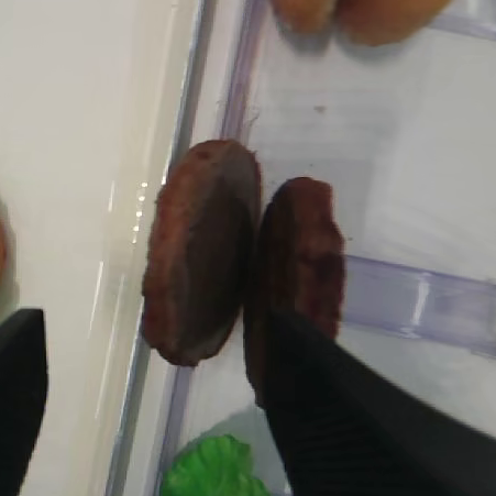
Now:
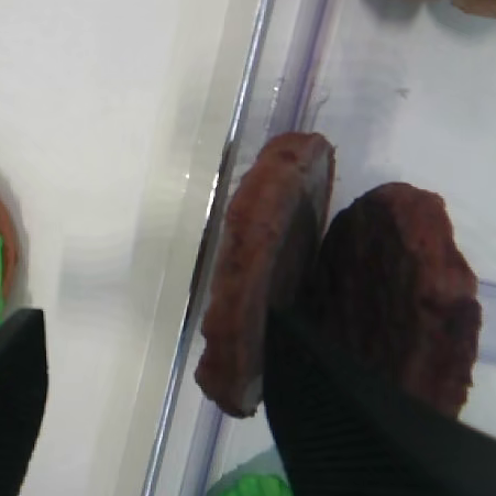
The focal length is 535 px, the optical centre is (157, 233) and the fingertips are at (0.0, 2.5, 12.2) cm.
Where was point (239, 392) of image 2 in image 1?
[171, 338]
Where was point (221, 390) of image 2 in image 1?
[159, 339]
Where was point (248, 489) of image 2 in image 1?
[208, 451]
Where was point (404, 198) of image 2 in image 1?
[299, 186]
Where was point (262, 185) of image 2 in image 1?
[181, 176]
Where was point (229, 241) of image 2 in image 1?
[157, 218]
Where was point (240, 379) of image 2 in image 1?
[171, 327]
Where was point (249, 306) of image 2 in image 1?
[172, 266]
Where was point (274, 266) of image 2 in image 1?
[192, 237]
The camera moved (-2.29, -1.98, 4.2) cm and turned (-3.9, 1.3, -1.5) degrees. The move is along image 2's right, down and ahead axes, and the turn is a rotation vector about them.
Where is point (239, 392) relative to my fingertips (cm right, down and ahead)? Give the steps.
In image 1: (171, 338)
Lens distortion: small
With the camera's turn undone = (171, 338) rotated by (3.9, -1.3, 1.5) degrees = (157, 301)
Parallax in y = 301 - 392 = -91 px
Pixels from centre = 301 - 233 = 68 px
Depth = (focal length · move down - pixels from centre · move ahead) / parallax = (535 · (-1.98) - 68 · 4.2) / (-91) = (-1059.3 - 285.6) / (-91) = -1344.9 / (-91) = 14.8 cm
Right of the camera = (x - centre x) · depth / focal length = (239 - 157) · 14.8 / 535 = 2.3 cm
Down from the camera = (y - centre y) · depth / focal length = (392 - 233) · 14.8 / 535 = 4.4 cm
Offset = (right, down, depth) - fingertips = (2.3, 4.4, 14.8) - (0.0, 2.5, 12.2) = (2.3, 1.9, 2.6) cm
Between the fingers? no
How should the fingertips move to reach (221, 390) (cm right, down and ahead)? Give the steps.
In image 1: (159, 339)
Lens distortion: small
With the camera's turn undone = (159, 339) rotated by (3.9, -1.3, 1.5) degrees = (145, 301)
Parallax in y = 301 - 390 = -89 px
Pixels from centre = 301 - 233 = 68 px
Depth = (focal length · move down - pixels from centre · move ahead) / parallax = (535 · (-1.98) - 68 · 4.2) / (-89) = (-1059.3 - 285.6) / (-89) = -1344.9 / (-89) = 15.1 cm
Right of the camera = (x - centre x) · depth / focal length = (221 - 157) · 15.1 / 535 = 1.8 cm
Down from the camera = (y - centre y) · depth / focal length = (390 - 233) · 15.1 / 535 = 4.4 cm
Offset = (right, down, depth) - fingertips = (1.8, 4.4, 15.1) - (0.0, 2.5, 12.2) = (1.8, 1.9, 2.9) cm
Between the fingers? no
